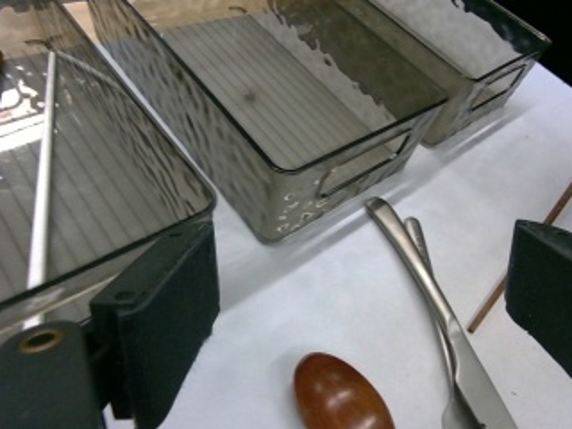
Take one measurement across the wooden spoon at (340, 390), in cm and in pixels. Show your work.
Actual span ≈ 4.5 cm
Endpoints: (295, 390), (376, 390)
Span in the image = 376 - 295 = 81 px
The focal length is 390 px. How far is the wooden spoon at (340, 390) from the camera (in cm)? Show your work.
Depth = focal length · actual span / span in the image = 390 · 4.5 / 81 = 21.7 cm
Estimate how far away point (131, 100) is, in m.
0.206
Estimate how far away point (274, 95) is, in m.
0.343
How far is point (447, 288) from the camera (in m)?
0.276
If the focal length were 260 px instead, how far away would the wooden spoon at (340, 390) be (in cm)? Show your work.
Depth = focal length · actual span / span in the image = 260 · 4.5 / 81 = 14.4 cm
